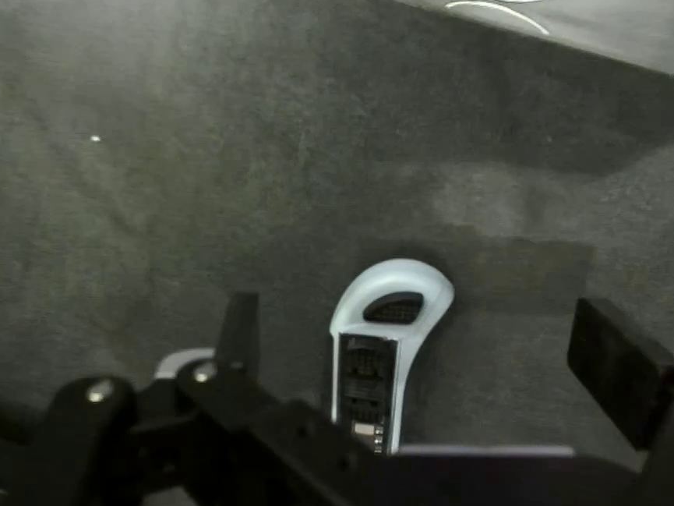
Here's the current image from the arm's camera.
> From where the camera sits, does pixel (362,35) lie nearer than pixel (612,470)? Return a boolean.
false
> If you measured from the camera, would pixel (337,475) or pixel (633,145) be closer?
The closer one is pixel (337,475).
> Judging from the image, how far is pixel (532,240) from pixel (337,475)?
~14.4 cm
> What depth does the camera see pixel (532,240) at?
Around 20.2 cm.
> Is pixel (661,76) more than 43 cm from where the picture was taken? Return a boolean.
false
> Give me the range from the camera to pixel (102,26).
19.1 cm, roughly.
